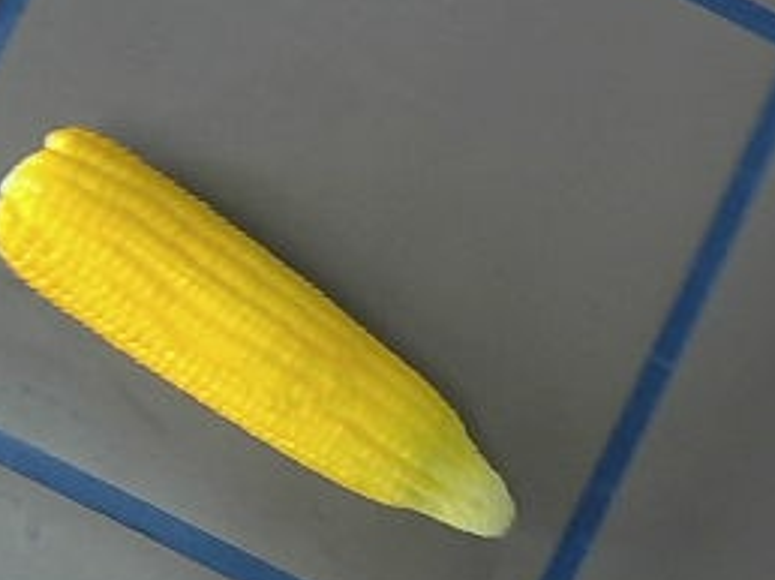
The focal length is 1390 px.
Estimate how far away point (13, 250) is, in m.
0.414
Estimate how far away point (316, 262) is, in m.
0.457
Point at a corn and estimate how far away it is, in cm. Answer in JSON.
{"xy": [97, 229], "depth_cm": 40.7}
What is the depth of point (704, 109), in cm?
46.5
